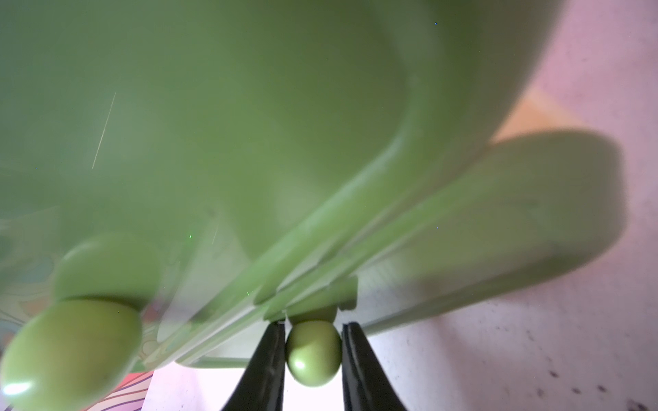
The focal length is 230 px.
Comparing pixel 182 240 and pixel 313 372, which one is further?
pixel 313 372

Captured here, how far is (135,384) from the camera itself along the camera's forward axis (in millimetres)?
520

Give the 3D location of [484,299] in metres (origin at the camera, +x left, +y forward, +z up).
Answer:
(-0.067, 0.092, -0.035)

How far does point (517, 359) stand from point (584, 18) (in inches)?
5.02

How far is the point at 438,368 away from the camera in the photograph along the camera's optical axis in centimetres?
9.8

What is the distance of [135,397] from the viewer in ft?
1.691

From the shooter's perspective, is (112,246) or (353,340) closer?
(112,246)

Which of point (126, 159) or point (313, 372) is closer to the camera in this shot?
point (126, 159)

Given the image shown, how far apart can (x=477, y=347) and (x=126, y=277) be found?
121mm

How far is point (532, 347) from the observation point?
7.8 cm

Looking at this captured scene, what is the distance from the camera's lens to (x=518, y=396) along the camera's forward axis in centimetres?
7.7

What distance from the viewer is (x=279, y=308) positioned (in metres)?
0.087

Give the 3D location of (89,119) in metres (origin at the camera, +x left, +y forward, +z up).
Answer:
(0.036, 0.036, 0.013)

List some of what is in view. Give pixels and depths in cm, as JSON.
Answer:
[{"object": "round knob", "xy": [313, 359], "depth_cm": 8.6}]

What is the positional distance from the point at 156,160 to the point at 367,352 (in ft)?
0.249

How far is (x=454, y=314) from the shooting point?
0.099m

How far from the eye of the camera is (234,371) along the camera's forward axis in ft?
0.760

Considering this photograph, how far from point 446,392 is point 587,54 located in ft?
0.446
